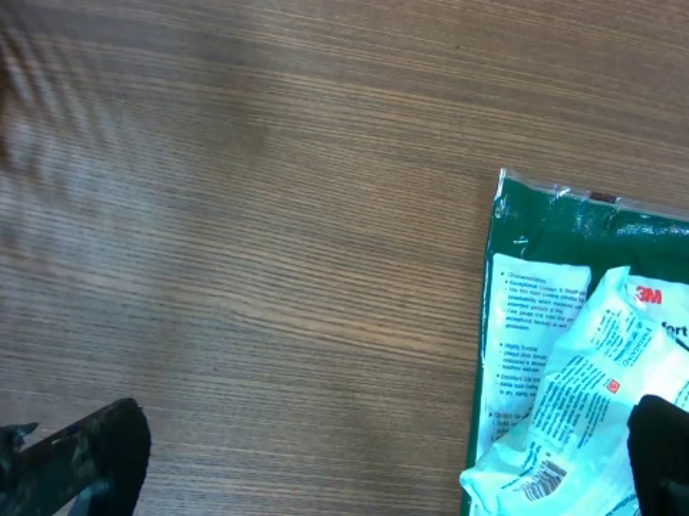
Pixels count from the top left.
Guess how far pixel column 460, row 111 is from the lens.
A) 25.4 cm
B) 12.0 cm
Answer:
A)
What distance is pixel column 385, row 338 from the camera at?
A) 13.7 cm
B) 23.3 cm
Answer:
B)
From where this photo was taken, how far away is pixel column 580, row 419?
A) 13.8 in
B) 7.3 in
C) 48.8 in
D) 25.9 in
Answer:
B)
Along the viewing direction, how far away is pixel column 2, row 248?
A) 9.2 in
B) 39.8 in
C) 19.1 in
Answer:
A)
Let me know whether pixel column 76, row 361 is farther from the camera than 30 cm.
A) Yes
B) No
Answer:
B)
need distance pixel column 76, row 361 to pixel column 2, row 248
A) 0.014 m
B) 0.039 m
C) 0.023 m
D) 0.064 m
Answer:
D)
